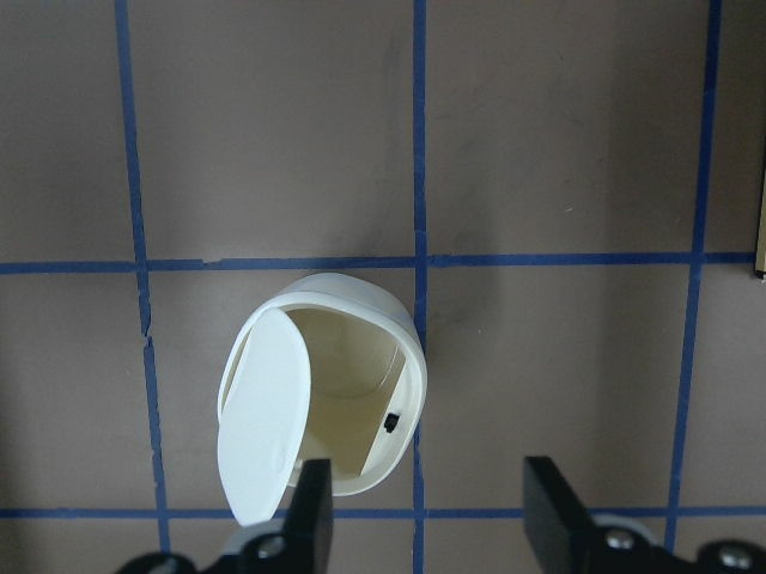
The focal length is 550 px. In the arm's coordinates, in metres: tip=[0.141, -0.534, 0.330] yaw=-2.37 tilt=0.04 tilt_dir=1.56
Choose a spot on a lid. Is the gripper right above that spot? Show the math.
Lid: at (265, 413)
Where the gripper would land: (413, 340)
Error right in the picture ≈ -0.084 m
Error up in the picture ≈ -0.029 m
Picture right, in the arm's axes = (cos(yaw), sin(yaw)) = (cos(-2.37), sin(-2.37)) = (-0.717, -0.697)
Picture up, in the arm's axes = (-sin(yaw), cos(yaw)) = (0.697, -0.717)
Move = error right × picture right + error up × picture up = -0.084 × (-0.717, -0.697) + (-0.029) × (0.697, -0.717) = (0.040, 0.079) m
Goal = tip + move = (0.141, -0.534) + (0.040, 0.079) = (0.181, -0.455) m
Length of the move = √(0.040² + 0.079²) = 0.089 m
Lined up (within 0.02 m)? 0.089 ≥ 0.02, so no
